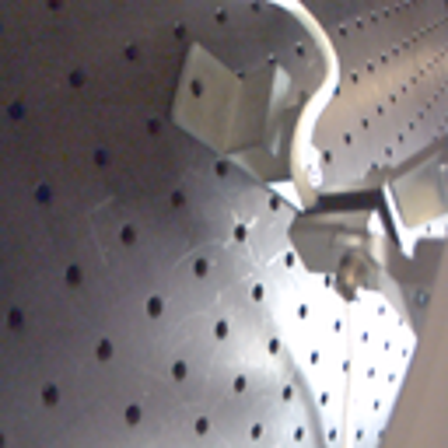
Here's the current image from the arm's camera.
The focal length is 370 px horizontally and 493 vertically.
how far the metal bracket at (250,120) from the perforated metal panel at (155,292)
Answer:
2.5 inches
